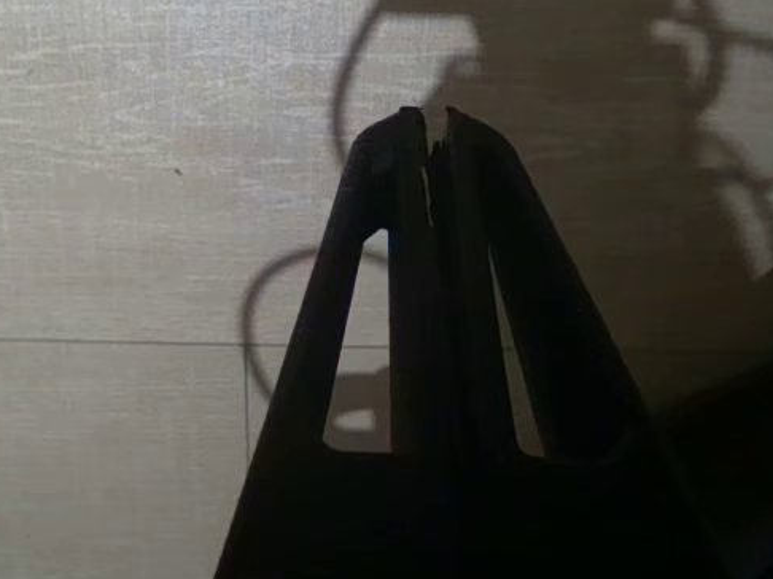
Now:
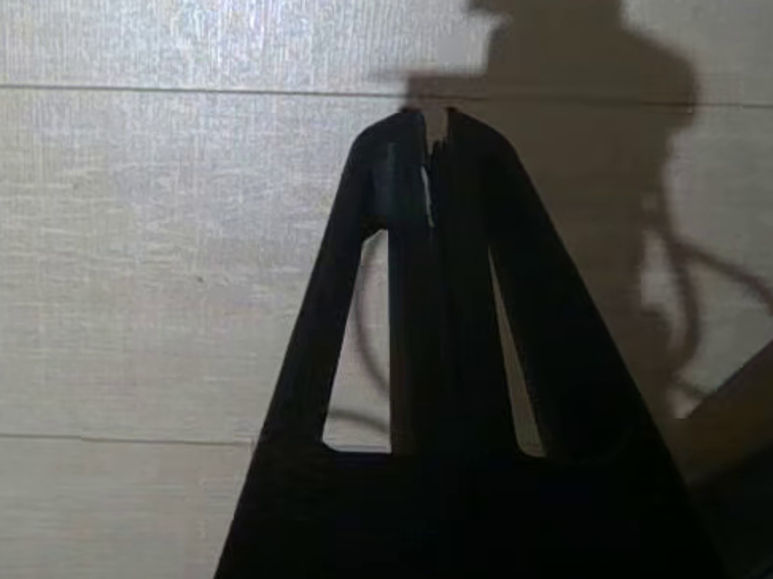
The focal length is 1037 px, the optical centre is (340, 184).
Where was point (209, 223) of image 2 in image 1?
[186, 111]
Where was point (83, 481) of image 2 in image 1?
[63, 383]
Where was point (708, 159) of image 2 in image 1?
[763, 34]
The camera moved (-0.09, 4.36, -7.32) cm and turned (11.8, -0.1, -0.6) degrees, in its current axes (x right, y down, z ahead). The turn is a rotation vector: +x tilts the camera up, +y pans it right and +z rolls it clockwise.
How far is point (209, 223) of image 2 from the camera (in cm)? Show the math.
Match in image 1: (186, 111)
Lens distortion: small
Without the rotation = (186, 111) rotated by (-11.8, 0.1, 0.6) degrees = (186, 324)
Shift in y = 324 - 223 = 101 px
Pixels from centre = 324 - 184 = 140 px
Depth = (focal length * move down - pixels from centre * move ahead) / shift = (1037 * 4.36 - 140 * (-7.32)) / 101 = (4521.32 - (-1024.8)) / 101 = 5546.12 / 101 = 54.9 cm
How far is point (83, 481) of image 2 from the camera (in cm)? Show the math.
Match in image 1: (63, 383)
Lens distortion: small
Without the rotation = (63, 383) rotated by (-11.8, 0.1, 0.6) degrees = (44, 614)
Shift in y = 614 - 481 = 133 px
Pixels from centre = 614 - 184 = 430 px
Depth = (focal length * move down - pixels from centre * move ahead) / shift = (1037 * 4.36 - 430 * (-7.32)) / 133 = (4521.32 - (-3147.6)) / 133 = 7668.92 / 133 = 57.7 cm
